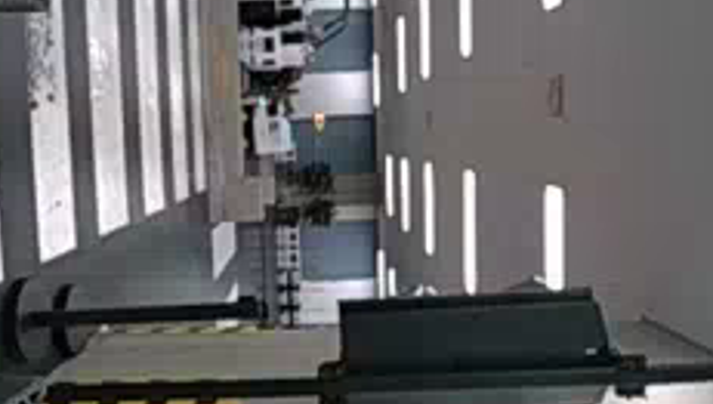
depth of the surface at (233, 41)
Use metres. 7.59 metres.
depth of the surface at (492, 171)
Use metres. 6.20 metres.
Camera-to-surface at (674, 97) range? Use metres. 3.16 metres.
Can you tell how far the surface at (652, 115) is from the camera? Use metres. 3.38 metres.
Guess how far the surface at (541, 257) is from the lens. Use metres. 4.91 metres.
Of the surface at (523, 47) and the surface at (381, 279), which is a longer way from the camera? The surface at (381, 279).
